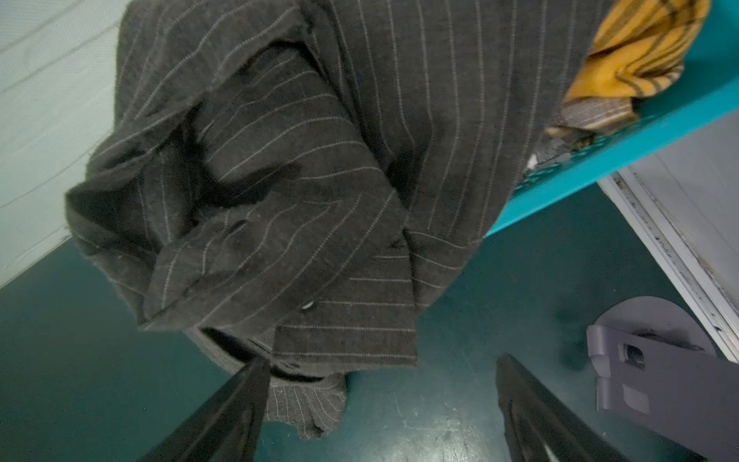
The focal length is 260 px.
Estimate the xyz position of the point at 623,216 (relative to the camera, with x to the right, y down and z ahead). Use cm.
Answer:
(21.7, -0.7, 22.6)

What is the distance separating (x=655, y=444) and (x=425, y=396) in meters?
0.180

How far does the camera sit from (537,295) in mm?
235

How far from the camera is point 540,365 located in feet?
0.753

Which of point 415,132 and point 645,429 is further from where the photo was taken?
point 645,429

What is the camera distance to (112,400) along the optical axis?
0.329m

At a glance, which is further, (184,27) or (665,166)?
(665,166)

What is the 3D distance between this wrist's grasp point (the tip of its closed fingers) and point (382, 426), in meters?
0.208

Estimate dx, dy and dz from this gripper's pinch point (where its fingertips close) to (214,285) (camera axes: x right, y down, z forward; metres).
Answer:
(-0.064, -0.028, 0.011)

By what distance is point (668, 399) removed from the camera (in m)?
0.161

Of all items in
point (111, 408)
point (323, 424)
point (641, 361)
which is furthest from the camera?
point (111, 408)

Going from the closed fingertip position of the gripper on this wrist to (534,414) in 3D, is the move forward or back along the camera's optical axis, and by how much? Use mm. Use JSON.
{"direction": "back", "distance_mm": 22}

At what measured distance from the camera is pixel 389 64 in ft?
0.395

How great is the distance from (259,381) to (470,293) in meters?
0.208

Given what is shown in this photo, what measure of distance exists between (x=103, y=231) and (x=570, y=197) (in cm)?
32.8

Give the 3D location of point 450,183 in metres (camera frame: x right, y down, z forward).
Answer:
(0.037, -0.019, 0.126)

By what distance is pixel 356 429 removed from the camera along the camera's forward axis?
0.259 meters

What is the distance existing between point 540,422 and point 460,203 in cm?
8.3

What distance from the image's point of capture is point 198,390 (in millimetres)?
303

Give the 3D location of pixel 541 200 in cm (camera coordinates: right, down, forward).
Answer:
(9.2, -1.3, 14.4)

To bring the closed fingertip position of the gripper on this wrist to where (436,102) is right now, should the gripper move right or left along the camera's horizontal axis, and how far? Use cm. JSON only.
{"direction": "right", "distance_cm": 2.9}

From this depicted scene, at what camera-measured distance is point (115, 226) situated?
12.4cm

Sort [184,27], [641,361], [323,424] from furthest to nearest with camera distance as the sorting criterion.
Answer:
[323,424]
[641,361]
[184,27]

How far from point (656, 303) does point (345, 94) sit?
28.7 centimetres

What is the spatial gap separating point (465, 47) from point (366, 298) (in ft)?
0.378

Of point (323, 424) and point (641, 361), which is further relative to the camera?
point (323, 424)

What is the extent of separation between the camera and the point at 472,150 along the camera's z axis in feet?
0.399
